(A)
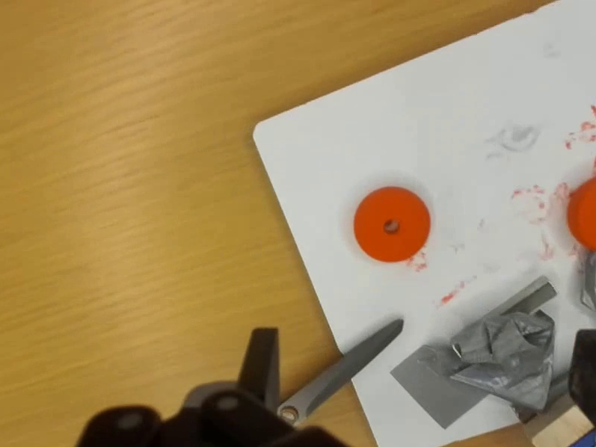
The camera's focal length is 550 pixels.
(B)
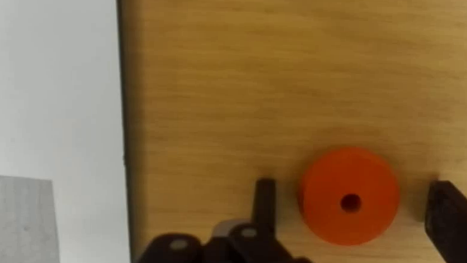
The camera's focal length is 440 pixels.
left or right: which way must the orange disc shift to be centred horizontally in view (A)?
left
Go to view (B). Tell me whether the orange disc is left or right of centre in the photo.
right
